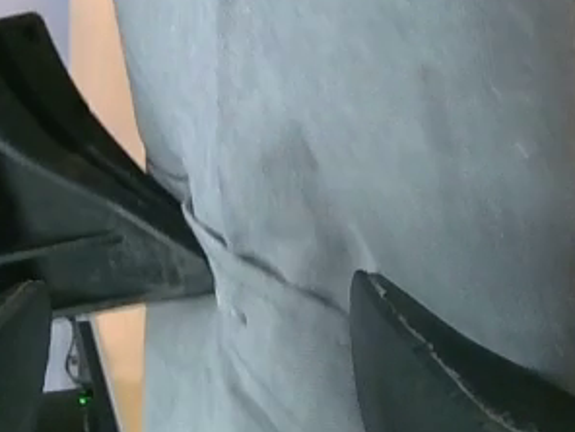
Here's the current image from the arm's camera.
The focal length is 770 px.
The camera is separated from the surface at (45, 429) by 56 cm.
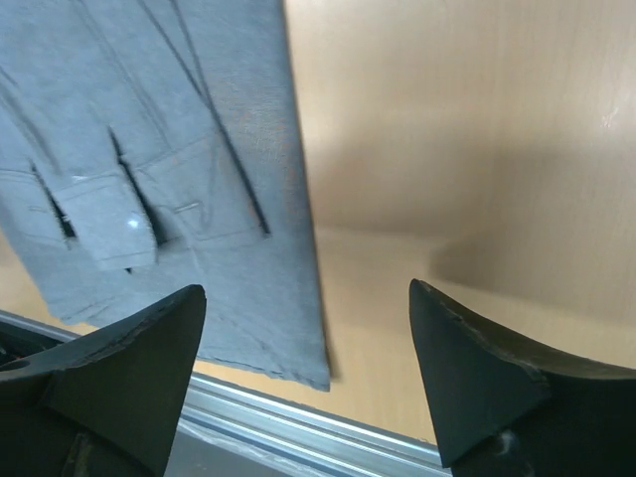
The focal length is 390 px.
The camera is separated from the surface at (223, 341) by 24 cm.
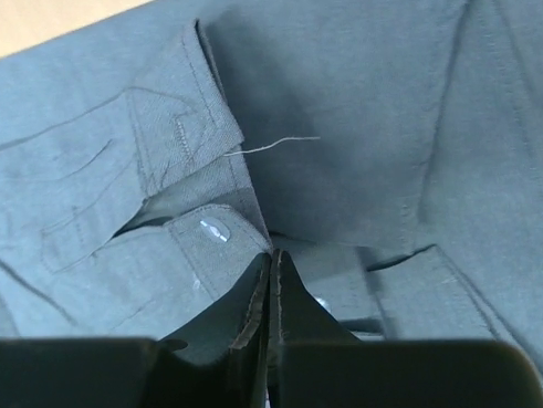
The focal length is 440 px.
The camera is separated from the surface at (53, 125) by 21 cm.
